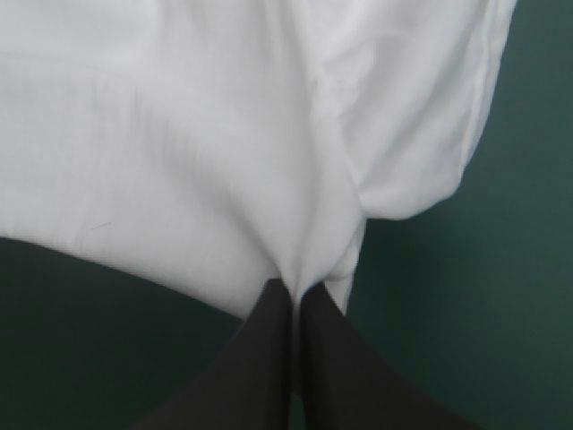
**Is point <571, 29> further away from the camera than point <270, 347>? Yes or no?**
Yes

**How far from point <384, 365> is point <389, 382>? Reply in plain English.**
Straight line: 0.6 centimetres.

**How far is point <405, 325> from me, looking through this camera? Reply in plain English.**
Roughly 21.2 centimetres from the viewpoint.

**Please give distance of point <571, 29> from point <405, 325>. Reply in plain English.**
About 15.2 centimetres apart.

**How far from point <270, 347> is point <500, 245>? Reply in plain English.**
Looks like 15.4 centimetres.

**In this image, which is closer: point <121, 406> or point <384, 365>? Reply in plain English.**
Pretty sure it's point <384, 365>.

